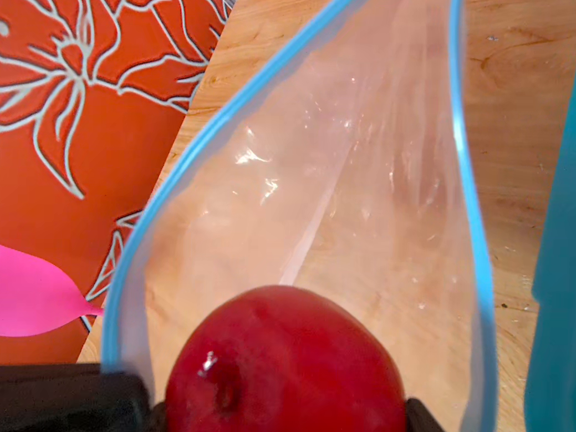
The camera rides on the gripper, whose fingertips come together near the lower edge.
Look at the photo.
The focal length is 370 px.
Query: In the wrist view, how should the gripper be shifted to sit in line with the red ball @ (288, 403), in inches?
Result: Shift 0.0 inches to the right and 0.7 inches up.
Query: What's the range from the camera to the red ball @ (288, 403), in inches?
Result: 3.1 inches.
